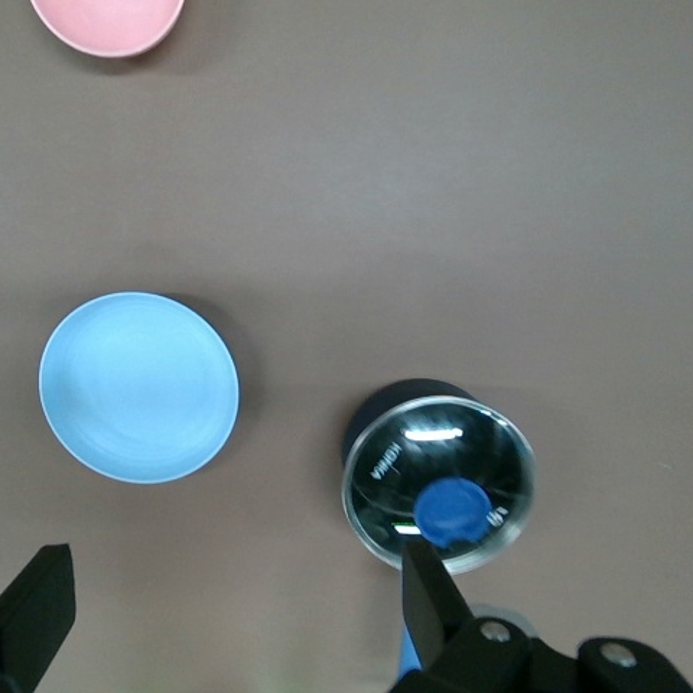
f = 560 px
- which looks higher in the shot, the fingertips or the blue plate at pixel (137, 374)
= the blue plate at pixel (137, 374)
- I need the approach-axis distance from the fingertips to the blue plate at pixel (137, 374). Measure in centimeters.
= 41.9
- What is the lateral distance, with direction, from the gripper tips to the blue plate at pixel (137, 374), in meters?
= left: 0.128
